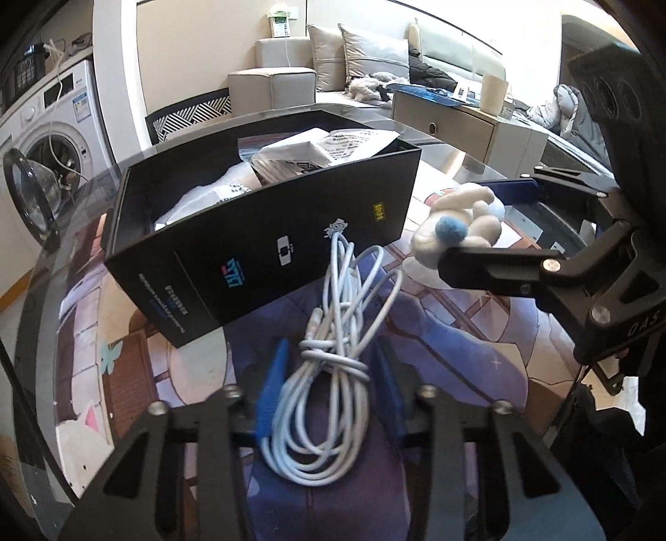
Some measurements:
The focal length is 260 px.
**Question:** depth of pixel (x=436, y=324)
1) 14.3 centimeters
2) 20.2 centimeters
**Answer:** 1

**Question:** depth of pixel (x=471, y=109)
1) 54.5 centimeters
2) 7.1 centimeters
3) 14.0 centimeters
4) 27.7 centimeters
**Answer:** 1

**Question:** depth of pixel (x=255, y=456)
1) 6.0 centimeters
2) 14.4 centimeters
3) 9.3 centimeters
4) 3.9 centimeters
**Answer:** 3

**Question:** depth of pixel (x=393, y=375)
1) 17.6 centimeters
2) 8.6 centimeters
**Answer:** 2

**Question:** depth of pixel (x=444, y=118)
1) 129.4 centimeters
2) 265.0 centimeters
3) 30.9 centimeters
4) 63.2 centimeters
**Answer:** 4

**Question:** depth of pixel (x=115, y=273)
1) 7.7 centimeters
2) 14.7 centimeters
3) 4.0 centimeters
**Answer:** 1

